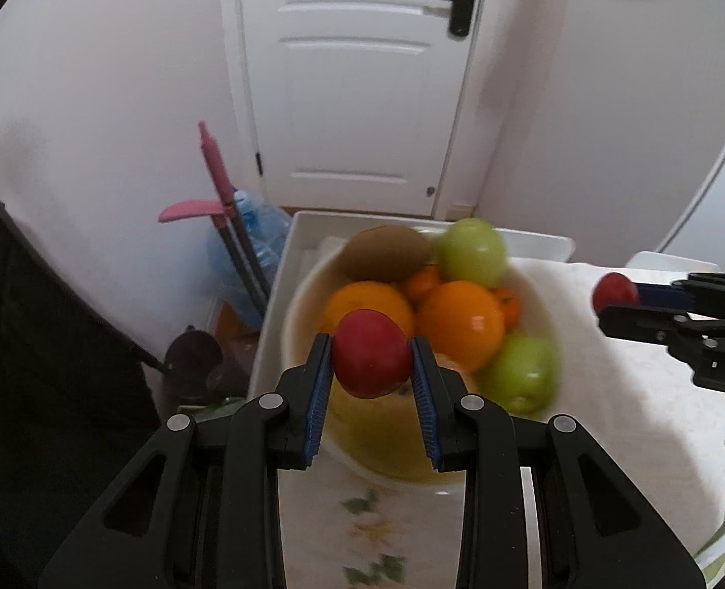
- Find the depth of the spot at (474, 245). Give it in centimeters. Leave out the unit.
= 19.9
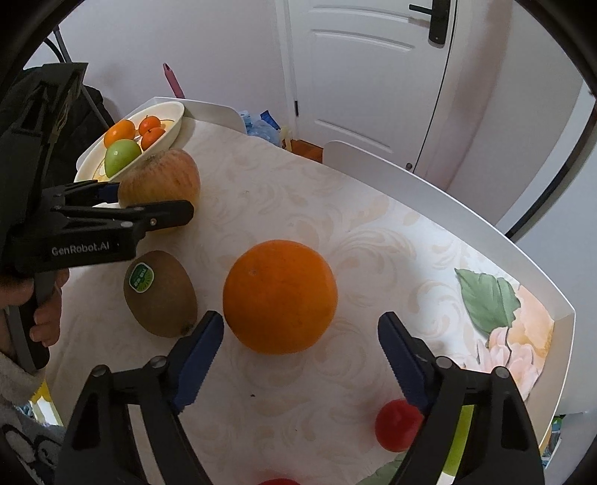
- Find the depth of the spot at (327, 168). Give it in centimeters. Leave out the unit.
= 18.7
